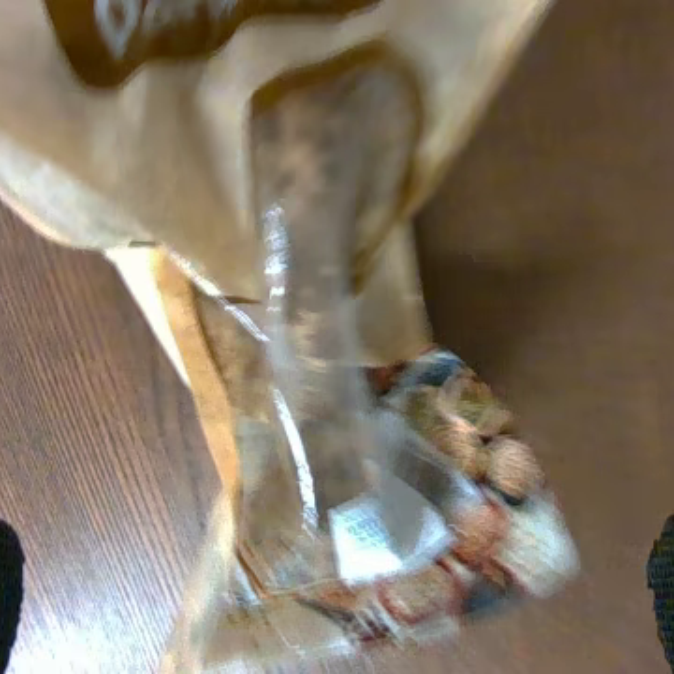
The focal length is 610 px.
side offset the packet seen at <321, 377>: 0.3 inches left
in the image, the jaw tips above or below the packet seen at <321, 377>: below
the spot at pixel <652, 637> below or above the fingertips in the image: below
